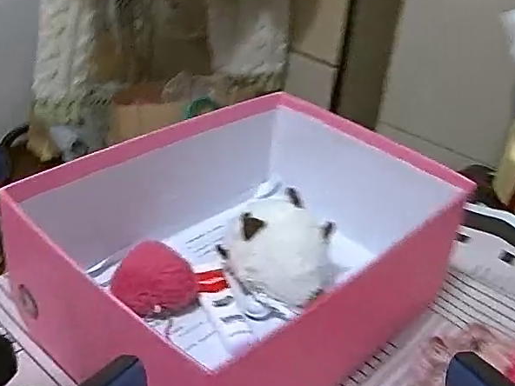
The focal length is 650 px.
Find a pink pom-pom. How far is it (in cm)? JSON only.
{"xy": [154, 279], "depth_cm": 45.9}
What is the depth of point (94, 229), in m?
0.474
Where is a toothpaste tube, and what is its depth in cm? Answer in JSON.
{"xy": [216, 283], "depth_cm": 50.1}
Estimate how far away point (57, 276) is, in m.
0.358
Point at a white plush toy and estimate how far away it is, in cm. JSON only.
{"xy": [277, 257], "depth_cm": 47.3}
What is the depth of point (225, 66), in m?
1.449
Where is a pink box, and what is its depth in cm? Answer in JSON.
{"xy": [329, 314], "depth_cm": 36.5}
